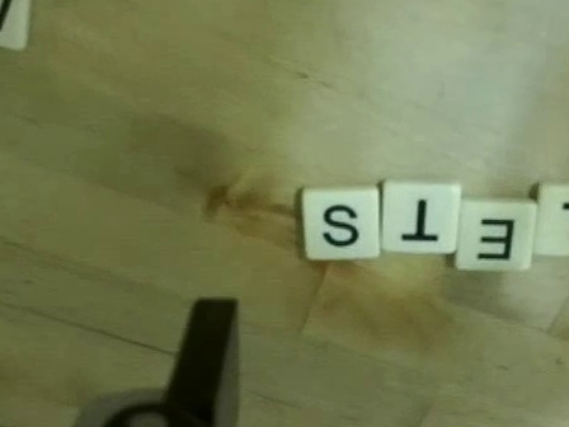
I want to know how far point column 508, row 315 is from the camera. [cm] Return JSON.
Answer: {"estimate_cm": 24.1}
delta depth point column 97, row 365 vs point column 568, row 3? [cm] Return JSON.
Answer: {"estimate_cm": 5.2}
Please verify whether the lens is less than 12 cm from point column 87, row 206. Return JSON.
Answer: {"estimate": false}
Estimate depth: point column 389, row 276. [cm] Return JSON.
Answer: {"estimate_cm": 23.8}
